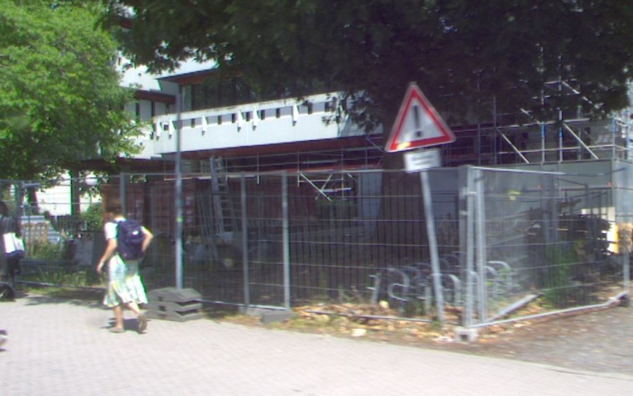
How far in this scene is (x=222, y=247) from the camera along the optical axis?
19.6 meters

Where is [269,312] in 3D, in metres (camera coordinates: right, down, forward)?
(-0.60, 1.49, 9.30)

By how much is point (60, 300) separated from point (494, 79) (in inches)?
403

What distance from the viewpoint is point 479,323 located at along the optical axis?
7.96 m

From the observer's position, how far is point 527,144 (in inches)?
1118

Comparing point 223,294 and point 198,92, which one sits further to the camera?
point 198,92

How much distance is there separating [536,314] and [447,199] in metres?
19.3

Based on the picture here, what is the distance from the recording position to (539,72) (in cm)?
1291

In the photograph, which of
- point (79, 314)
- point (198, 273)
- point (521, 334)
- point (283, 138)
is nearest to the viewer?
point (521, 334)

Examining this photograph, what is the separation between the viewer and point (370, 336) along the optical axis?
810cm

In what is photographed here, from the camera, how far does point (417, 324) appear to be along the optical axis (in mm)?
8486

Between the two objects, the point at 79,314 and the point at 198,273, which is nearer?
the point at 79,314

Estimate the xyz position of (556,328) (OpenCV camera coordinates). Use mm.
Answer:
(3007, 1585, 8126)

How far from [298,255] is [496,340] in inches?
495

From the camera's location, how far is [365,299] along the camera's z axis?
9.96 meters

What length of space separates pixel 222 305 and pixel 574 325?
537 cm

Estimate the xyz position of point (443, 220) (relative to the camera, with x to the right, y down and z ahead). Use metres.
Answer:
(5.09, 0.87, 26.80)

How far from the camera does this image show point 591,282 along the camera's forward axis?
11.9 meters

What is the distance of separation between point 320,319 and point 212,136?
33.7 metres

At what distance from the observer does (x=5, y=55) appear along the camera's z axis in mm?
31308

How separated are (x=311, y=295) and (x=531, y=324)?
13.9 feet

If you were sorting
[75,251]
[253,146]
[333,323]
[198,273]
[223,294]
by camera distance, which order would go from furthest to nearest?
[253,146] > [75,251] > [198,273] > [223,294] > [333,323]

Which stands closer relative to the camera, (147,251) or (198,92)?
(147,251)
